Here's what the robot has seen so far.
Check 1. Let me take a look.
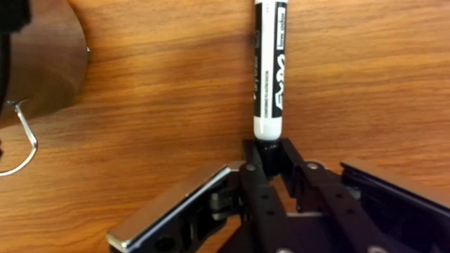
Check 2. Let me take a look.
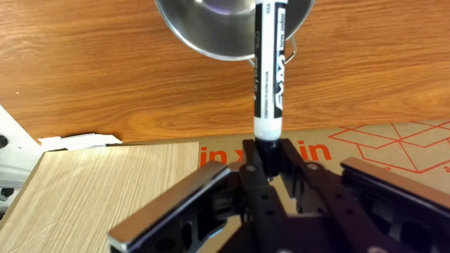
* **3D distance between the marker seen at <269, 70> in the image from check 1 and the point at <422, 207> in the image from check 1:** 94 mm
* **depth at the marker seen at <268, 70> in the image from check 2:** 146 mm
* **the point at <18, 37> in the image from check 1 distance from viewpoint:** 113 mm
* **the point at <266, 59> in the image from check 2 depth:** 144 mm
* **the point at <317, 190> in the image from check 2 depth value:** 101 mm
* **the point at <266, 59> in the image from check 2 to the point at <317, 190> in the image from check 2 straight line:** 78 mm
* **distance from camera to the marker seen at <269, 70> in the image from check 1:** 148 mm
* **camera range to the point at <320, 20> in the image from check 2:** 231 mm
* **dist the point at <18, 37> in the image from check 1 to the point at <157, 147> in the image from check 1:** 101 mm
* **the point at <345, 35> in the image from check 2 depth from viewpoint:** 241 mm
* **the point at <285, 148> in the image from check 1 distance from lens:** 153 mm
